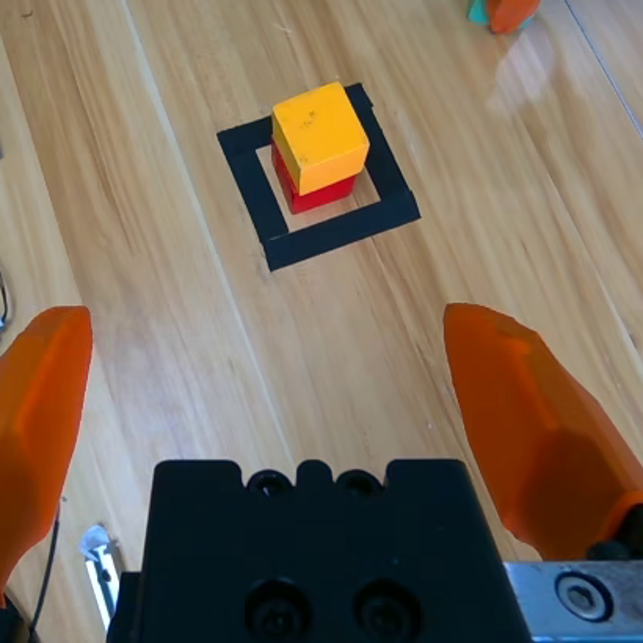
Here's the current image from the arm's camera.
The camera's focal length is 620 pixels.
Query: Tell me how wide the yellow cube located at (320, 135) is.
A) 2.1 centimetres
B) 4.3 centimetres
Result: B
Query: So how far away from us is the black tape square located at (254, 190) in this picture?
A) 130.7 centimetres
B) 235.9 centimetres
C) 72.5 centimetres
D) 40.2 centimetres
Result: D
Query: distance from camera to the red cube located at (314, 190)?
A) 58.4 centimetres
B) 35.5 centimetres
Result: B
